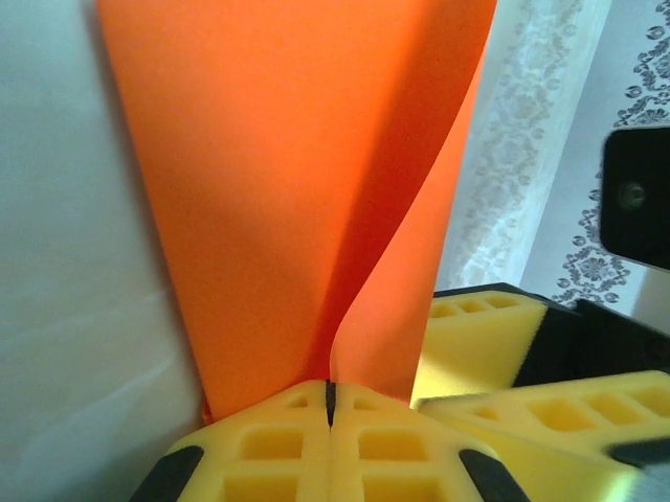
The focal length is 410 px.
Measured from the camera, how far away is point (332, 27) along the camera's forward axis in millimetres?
65

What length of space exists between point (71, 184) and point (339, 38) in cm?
4.7

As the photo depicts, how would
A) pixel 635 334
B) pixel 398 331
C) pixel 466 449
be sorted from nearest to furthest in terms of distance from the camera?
pixel 466 449 → pixel 398 331 → pixel 635 334

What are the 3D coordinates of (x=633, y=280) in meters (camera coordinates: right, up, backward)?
(0.372, -0.032, -0.495)

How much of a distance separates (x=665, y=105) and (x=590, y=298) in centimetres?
23.5

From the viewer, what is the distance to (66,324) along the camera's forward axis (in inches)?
1.92

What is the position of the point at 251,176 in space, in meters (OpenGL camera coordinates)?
(-0.011, 0.012, -0.062)

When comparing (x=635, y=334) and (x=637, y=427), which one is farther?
(x=635, y=334)

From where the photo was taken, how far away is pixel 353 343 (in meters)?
0.092

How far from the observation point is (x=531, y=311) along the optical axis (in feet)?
0.431

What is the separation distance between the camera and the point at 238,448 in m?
0.066

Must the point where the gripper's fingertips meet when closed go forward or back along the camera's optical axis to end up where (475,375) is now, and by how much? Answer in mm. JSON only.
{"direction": "forward", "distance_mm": 38}

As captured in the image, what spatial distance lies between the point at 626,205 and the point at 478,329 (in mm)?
60

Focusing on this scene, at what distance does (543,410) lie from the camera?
8.6 centimetres

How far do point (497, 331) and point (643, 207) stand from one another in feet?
0.185

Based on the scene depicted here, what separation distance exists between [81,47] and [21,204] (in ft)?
0.056

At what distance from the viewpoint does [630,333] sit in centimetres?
12.5

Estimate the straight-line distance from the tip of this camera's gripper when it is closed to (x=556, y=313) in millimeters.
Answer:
86

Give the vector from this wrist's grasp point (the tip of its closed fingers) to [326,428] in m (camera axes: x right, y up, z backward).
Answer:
(-0.001, 0.005, 0.024)

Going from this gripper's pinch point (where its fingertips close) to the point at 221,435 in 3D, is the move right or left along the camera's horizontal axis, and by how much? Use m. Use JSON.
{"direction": "left", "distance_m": 0.018}

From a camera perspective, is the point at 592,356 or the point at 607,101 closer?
the point at 592,356

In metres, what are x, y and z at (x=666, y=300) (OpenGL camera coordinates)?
(0.109, -0.015, -0.132)

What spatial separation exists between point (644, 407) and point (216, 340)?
87 mm

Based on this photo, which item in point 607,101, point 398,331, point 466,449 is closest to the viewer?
point 466,449

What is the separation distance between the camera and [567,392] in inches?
3.49

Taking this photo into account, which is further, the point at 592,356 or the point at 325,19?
the point at 592,356

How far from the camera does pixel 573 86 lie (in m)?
0.348
